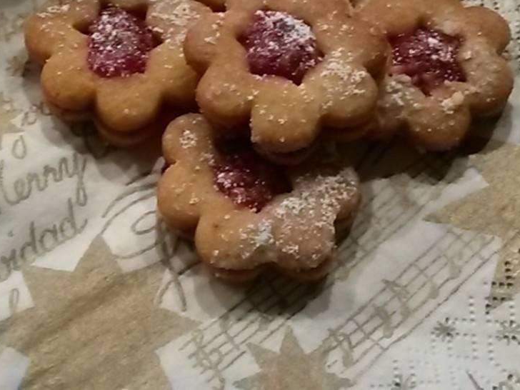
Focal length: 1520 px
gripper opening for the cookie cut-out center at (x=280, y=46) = 1.8 cm
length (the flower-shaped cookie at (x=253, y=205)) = 4.2 cm
